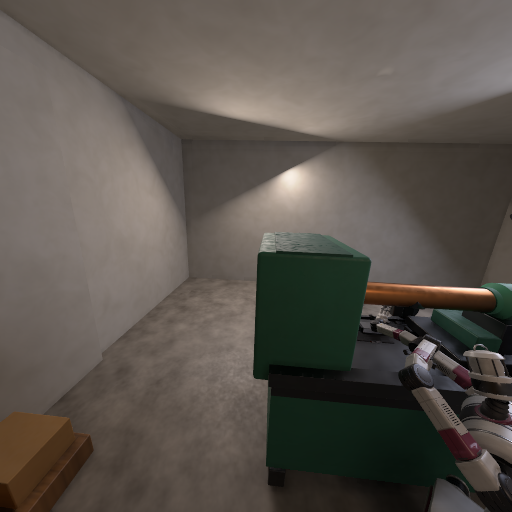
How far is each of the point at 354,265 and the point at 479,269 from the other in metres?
5.969

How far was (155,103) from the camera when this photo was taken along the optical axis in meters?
2.832

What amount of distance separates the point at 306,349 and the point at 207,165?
4.496 meters

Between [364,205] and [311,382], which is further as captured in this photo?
[364,205]

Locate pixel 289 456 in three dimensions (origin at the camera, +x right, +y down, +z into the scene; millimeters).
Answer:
(230, 1377, 1354)

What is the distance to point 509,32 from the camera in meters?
1.518

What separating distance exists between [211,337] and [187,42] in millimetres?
3324

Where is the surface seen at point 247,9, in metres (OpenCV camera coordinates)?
(-0.061, -1.765, 1.412)

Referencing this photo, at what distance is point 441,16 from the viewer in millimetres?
1412

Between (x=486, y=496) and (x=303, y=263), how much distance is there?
0.986 m

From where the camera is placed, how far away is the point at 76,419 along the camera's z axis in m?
1.798

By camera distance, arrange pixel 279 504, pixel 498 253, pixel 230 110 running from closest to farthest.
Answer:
1. pixel 279 504
2. pixel 230 110
3. pixel 498 253

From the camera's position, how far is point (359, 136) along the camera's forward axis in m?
3.858

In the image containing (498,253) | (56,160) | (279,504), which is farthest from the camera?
(498,253)

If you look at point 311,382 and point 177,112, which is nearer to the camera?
point 311,382

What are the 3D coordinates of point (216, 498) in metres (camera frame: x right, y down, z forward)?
(-0.270, 1.660, 1.349)

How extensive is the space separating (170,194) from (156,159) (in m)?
0.716

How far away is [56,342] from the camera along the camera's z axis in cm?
191.5

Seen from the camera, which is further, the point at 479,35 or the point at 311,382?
the point at 479,35

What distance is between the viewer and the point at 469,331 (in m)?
1.413

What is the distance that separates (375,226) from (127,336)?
17.394 feet

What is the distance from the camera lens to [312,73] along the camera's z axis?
207.0 cm

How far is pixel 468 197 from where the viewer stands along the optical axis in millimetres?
4273
